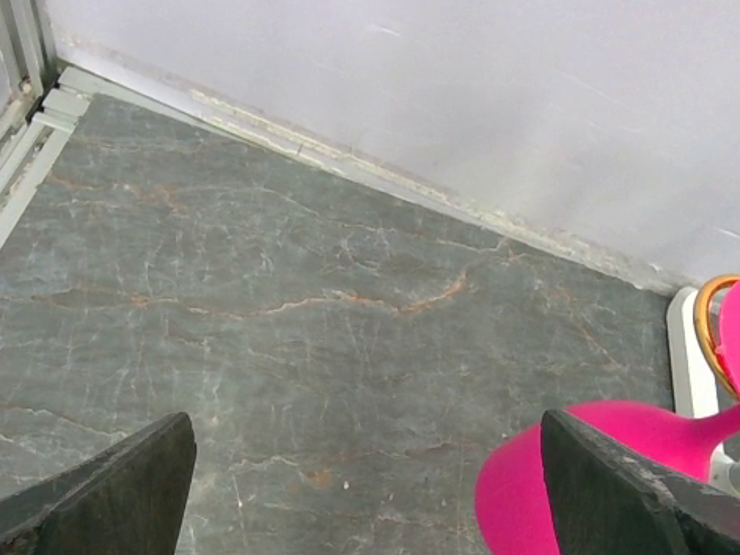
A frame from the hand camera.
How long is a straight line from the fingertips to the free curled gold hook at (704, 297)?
0.121m

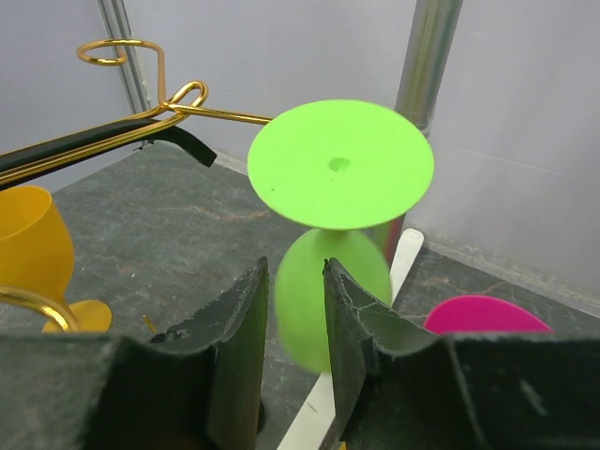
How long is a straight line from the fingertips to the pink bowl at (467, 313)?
0.149m

